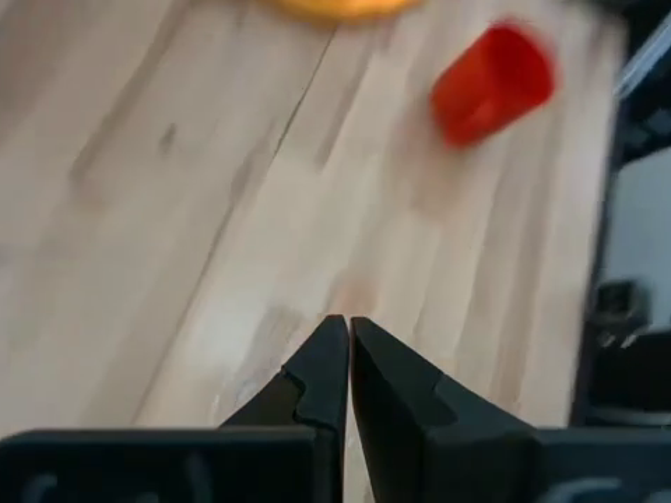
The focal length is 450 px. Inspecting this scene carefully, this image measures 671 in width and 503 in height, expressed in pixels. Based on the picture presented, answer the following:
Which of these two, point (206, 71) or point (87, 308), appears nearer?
point (87, 308)

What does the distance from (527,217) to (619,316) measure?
14.0cm

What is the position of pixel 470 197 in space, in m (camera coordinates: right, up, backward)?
(0.135, 0.054, -0.465)

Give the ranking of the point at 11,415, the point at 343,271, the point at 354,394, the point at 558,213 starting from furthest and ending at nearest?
the point at 558,213
the point at 343,271
the point at 11,415
the point at 354,394

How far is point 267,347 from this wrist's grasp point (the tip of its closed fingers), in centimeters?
25.9

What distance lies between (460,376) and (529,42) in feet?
1.058

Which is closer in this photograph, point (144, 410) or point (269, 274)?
point (144, 410)

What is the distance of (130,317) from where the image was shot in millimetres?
320

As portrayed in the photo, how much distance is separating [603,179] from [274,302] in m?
0.419

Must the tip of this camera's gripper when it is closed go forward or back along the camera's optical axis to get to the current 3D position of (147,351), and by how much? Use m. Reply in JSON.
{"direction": "forward", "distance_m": 0.210}

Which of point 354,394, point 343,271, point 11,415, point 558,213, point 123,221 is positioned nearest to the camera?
point 354,394

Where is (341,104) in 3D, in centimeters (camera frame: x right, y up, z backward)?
(0.5, 13.8, -42.6)

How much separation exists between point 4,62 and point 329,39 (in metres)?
0.273

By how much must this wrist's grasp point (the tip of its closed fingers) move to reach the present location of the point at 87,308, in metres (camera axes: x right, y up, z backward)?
(-0.180, -0.020, -0.200)

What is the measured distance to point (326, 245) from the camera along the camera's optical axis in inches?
15.49

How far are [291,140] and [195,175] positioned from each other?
0.092 metres

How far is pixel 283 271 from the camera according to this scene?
37.4 cm

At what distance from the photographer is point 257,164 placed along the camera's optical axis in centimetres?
38.2

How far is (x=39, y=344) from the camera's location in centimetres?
29.3

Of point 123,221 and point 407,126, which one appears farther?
point 407,126

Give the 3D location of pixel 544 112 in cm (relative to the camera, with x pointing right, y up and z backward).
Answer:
(23.7, 15.8, -53.0)

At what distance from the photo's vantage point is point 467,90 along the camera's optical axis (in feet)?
1.444

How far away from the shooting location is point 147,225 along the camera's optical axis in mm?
337

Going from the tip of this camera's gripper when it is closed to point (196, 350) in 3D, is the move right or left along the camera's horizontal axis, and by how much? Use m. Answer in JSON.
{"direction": "left", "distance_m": 0.108}

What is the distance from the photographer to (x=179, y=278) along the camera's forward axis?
0.339m

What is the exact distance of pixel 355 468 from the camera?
36.4 centimetres

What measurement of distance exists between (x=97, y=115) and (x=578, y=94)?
0.528m
